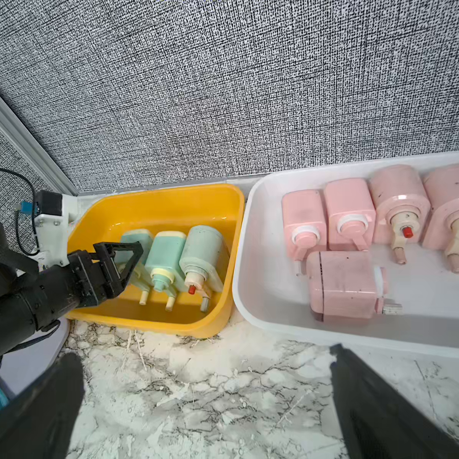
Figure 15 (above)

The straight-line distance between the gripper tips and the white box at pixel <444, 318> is 336 mm.
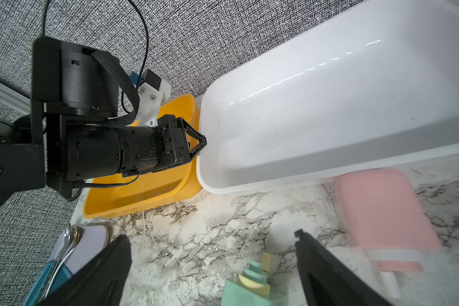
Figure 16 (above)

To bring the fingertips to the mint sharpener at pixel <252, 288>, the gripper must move 41 mm to the right, 112 mm down and 35 mm forward.
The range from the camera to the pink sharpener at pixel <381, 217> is 145 mm.
